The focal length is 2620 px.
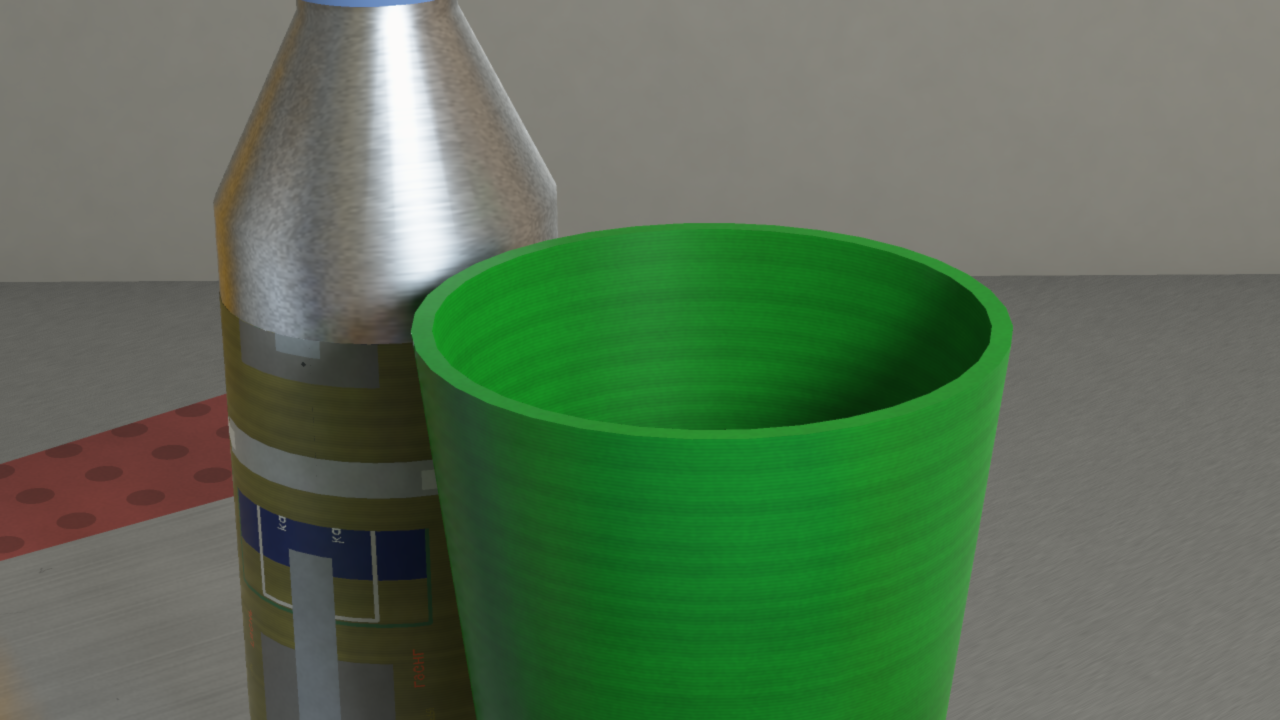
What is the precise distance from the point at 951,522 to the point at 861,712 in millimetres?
29

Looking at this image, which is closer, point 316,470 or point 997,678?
point 316,470

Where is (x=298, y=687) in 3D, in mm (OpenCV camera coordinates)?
(-58, 55, 443)

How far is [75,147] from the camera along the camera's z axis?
2.711 metres

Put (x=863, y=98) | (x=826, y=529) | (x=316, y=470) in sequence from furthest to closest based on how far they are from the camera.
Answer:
1. (x=863, y=98)
2. (x=316, y=470)
3. (x=826, y=529)

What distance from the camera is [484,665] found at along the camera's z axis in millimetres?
378

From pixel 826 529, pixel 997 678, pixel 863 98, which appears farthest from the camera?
pixel 863 98

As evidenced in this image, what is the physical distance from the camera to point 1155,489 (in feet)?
7.411

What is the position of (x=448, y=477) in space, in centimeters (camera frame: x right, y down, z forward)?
(-2.7, 1.6, 36.7)

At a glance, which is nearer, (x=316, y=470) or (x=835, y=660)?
(x=835, y=660)

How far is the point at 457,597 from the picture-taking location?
0.383 meters

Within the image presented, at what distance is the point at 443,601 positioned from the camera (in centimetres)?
43.3

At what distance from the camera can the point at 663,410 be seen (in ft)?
1.382

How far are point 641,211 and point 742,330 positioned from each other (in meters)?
2.322

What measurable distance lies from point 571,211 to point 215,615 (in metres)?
2.211

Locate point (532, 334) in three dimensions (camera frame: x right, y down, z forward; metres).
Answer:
(-0.017, -0.004, 0.407)

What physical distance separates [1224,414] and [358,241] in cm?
208.5

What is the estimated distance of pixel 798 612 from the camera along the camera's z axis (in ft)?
1.154

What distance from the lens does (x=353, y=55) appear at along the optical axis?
41.1 cm

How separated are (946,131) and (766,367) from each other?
231.4 cm

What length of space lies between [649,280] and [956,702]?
1542 mm

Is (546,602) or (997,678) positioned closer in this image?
(546,602)

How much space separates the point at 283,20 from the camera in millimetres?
2660
